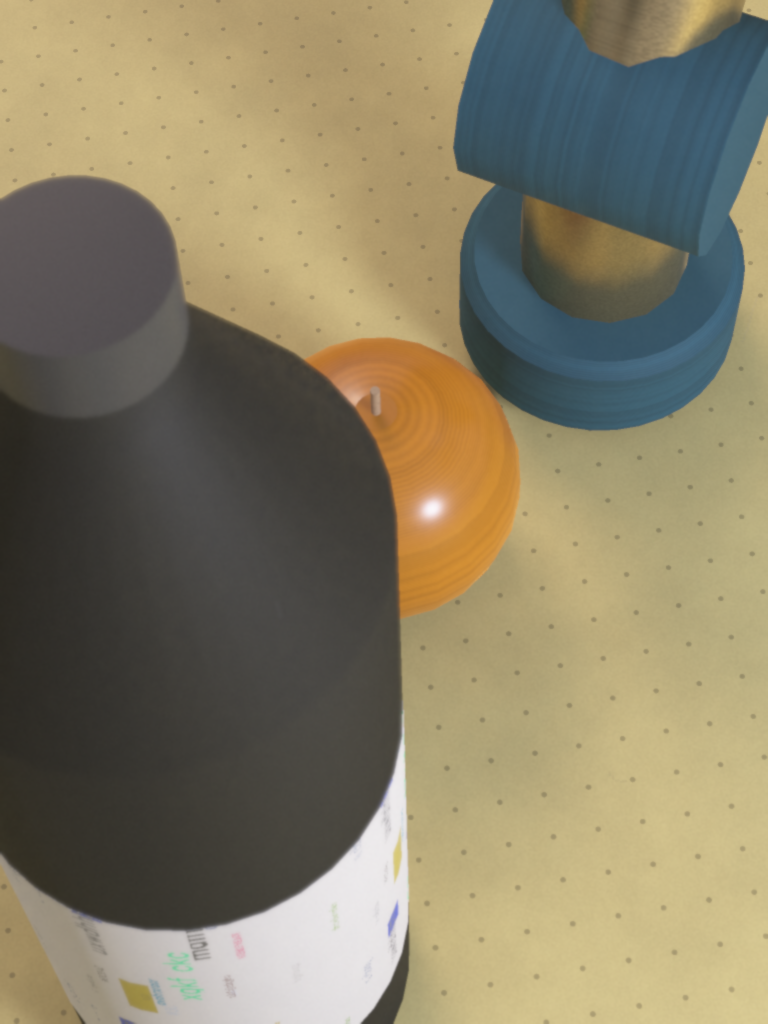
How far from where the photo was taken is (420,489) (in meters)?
0.57

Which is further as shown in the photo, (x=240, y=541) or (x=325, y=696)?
(x=325, y=696)

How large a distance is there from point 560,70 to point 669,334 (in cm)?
10.1

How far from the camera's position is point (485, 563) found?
592 millimetres

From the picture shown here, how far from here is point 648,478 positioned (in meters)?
0.64

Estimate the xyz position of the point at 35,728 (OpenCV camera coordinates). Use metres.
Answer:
(-0.055, 0.034, 0.349)

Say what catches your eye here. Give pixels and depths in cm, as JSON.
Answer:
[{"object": "bottle", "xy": [190, 643], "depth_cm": 34.0}]

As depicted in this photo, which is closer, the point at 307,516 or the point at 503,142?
the point at 307,516

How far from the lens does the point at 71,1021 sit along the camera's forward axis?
1.868 feet

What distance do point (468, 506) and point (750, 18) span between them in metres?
0.14

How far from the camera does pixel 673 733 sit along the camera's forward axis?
0.60 meters

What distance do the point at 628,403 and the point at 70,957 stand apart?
9.87 inches

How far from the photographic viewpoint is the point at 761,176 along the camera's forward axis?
69.3 centimetres

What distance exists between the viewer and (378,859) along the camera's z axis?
452 millimetres

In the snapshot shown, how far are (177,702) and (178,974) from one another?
0.388 feet

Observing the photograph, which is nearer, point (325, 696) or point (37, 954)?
point (325, 696)

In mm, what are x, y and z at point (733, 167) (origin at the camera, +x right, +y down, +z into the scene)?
(90, -88, 571)

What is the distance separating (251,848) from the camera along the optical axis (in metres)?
0.39
